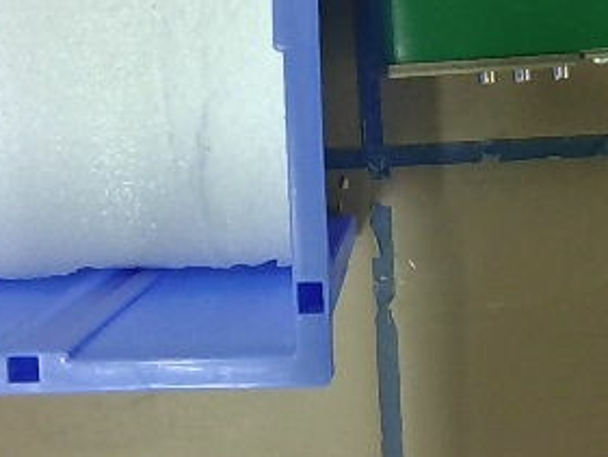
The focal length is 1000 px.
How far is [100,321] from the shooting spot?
1.274 feet

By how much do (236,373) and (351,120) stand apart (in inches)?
5.77

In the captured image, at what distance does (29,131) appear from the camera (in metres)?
0.439

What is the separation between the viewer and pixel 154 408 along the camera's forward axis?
479 millimetres

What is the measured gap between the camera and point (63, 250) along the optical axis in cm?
44.7

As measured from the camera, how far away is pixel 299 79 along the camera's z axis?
1.079 ft

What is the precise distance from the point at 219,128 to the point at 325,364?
0.133 metres

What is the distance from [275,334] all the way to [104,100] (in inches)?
5.48

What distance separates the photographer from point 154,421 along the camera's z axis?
0.481 meters

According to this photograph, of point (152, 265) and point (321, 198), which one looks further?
point (152, 265)

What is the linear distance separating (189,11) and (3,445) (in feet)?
0.726

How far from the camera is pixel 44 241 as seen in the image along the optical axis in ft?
1.466

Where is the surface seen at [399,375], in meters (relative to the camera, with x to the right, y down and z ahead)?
(0.044, 0.067, 0.464)

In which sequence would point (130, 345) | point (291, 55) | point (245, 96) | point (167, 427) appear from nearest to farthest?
point (291, 55) → point (130, 345) → point (245, 96) → point (167, 427)

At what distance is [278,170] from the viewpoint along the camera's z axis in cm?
43.3

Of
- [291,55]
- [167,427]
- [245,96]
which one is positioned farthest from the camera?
[167,427]

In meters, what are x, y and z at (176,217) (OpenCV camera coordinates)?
(-0.055, -0.005, 0.441)

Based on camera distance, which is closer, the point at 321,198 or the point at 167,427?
the point at 321,198

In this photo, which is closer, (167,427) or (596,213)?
(596,213)

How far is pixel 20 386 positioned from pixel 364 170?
6.88 inches

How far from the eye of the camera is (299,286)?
1.116 feet

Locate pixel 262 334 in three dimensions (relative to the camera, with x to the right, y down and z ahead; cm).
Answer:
(-1.4, 3.7, 36.4)

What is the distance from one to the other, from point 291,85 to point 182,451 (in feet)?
0.721
